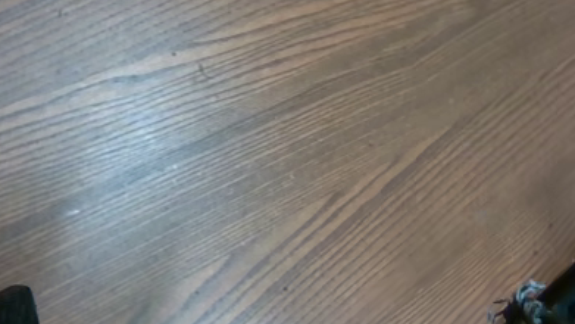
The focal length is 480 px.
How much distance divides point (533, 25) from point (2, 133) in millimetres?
545

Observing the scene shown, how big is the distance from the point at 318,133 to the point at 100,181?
182mm

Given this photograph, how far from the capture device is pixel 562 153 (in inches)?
21.51

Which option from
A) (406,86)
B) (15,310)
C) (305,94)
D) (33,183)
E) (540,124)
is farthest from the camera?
(540,124)

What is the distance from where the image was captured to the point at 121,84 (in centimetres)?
34.9

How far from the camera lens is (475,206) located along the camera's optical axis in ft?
1.59

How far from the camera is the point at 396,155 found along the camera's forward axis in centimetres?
44.8

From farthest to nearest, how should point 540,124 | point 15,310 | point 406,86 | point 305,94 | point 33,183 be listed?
point 540,124, point 406,86, point 305,94, point 33,183, point 15,310

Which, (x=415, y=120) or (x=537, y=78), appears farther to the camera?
(x=537, y=78)

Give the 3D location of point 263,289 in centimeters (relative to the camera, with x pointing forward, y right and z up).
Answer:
(38.2, -1.9, -10.1)

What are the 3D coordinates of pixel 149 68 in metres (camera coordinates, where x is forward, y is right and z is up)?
(0.359, -0.105, 0.071)

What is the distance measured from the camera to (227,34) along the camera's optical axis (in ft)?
1.27

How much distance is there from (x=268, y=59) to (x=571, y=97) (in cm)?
38.4

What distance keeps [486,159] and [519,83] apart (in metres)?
0.10

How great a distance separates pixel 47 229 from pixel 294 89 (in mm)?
219

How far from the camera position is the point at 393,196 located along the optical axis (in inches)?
17.43

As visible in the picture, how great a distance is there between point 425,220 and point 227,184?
7.80 inches

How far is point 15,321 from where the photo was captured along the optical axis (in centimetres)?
8.7

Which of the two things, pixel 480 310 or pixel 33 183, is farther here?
pixel 480 310

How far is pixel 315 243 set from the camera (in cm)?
40.5

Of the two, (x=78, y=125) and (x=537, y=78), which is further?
(x=537, y=78)

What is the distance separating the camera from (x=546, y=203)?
0.53 metres

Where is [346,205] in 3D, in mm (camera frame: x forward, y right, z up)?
(421, 51, -37)
